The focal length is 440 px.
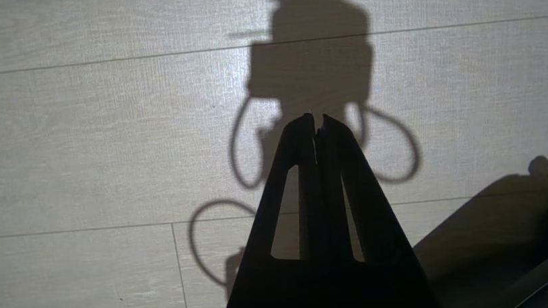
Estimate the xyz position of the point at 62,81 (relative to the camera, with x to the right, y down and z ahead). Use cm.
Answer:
(-23.5, -8.1, 48.7)

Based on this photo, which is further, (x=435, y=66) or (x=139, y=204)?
(x=139, y=204)

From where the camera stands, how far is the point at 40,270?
1.816 feet

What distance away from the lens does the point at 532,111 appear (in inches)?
18.89

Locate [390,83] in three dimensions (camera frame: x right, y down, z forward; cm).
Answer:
(12.7, -7.8, 47.7)

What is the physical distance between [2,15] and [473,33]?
1.660ft

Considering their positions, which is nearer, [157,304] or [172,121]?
[172,121]

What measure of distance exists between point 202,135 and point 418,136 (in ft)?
0.80

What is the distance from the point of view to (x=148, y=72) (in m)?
0.48

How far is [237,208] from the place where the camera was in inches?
20.44

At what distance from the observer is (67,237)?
538 mm

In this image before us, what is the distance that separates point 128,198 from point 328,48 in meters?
0.29

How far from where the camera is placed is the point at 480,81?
47.3 cm

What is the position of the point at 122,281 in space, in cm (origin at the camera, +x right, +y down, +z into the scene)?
(-19.0, 16.0, 55.2)

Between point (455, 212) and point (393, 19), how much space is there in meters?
0.23

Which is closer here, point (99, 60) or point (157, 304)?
point (99, 60)

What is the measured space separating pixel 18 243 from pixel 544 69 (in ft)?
2.12

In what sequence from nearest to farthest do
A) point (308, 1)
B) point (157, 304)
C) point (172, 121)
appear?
1. point (308, 1)
2. point (172, 121)
3. point (157, 304)

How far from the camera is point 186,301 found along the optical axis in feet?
1.82

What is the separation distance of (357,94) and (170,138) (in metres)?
0.21

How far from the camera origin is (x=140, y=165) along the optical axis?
50.9 centimetres

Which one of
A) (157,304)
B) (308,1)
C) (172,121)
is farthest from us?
(157,304)

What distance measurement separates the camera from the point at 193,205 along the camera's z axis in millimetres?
519
